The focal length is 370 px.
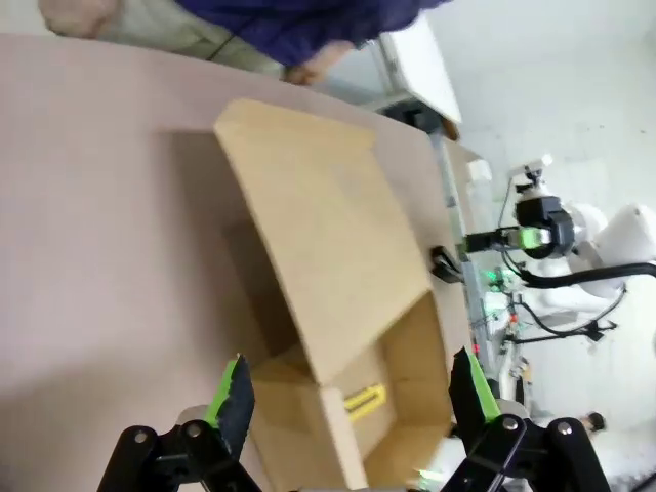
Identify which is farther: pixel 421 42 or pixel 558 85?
pixel 558 85

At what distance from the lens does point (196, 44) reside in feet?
1.119

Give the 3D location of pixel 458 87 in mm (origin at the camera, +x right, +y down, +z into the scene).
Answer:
(1140, -1430, 2899)

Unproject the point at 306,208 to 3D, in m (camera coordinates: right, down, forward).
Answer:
(-0.015, -0.031, 0.270)

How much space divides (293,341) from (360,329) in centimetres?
9.3

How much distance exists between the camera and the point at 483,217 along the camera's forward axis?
6.447 feet

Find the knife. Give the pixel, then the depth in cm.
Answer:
(364, 401), 41.3 cm

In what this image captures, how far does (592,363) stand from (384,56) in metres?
3.233

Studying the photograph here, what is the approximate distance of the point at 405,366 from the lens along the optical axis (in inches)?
17.82

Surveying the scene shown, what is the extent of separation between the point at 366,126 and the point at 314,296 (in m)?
0.399

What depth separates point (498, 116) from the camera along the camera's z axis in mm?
2789

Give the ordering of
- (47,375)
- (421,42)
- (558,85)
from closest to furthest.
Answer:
(47,375)
(421,42)
(558,85)

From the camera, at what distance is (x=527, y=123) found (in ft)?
8.768

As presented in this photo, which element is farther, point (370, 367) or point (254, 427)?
point (370, 367)

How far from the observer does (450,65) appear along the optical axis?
2.572 m

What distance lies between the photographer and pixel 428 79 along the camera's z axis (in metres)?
1.010

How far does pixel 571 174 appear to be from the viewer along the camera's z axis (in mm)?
2574

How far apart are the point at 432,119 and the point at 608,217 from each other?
5.634ft
